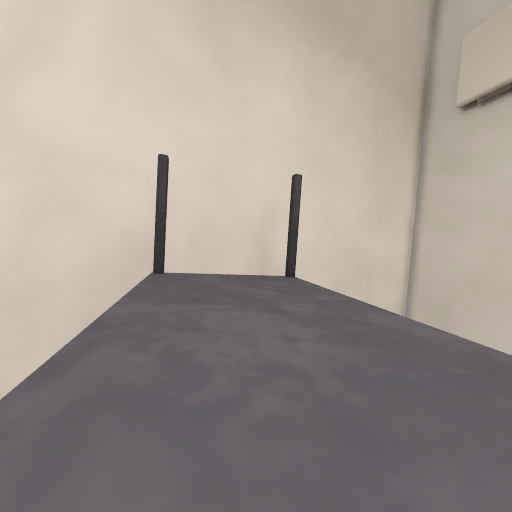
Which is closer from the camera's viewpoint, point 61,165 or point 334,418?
point 334,418

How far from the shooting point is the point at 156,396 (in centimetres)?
12.5

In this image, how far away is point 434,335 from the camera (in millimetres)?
247

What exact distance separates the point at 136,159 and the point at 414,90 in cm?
102.5

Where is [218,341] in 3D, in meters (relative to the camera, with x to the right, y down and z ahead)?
(-0.030, 0.069, 0.198)

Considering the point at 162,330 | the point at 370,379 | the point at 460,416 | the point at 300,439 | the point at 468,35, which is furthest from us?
the point at 468,35

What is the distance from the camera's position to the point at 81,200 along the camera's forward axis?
67.0cm

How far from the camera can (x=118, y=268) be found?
70.4cm

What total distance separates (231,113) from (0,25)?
23.11 inches

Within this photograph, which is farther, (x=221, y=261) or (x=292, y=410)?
(x=221, y=261)

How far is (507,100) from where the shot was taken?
69.1 cm

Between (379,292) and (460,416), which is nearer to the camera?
(460,416)

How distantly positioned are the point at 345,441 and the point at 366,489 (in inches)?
0.80

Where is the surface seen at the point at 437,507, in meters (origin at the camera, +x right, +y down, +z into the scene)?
(0.058, 0.081, 0.079)

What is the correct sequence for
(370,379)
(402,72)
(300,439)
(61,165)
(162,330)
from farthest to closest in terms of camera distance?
(402,72)
(61,165)
(162,330)
(370,379)
(300,439)

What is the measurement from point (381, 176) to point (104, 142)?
0.915m

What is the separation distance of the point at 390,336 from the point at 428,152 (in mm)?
974

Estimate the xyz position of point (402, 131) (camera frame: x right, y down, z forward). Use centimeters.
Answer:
(55.1, -46.8, 92.1)

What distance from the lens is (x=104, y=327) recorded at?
0.698 ft

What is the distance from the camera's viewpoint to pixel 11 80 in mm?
614

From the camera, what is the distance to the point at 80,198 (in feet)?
2.195

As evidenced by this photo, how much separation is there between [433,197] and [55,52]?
1.232m

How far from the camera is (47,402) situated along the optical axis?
0.380ft
